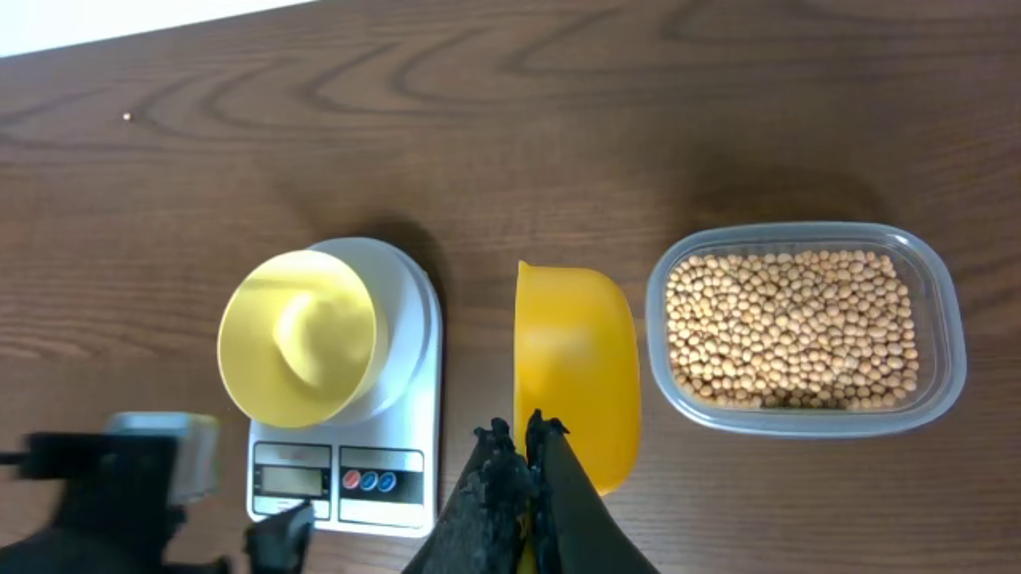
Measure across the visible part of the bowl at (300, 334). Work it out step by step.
True size ≈ 11.8 cm
Edge pixels: (298, 251), (298, 426)
Size in the image = 426 − 251 = 175 px
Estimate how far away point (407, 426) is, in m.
0.378
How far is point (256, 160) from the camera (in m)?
0.488
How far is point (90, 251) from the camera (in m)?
0.508
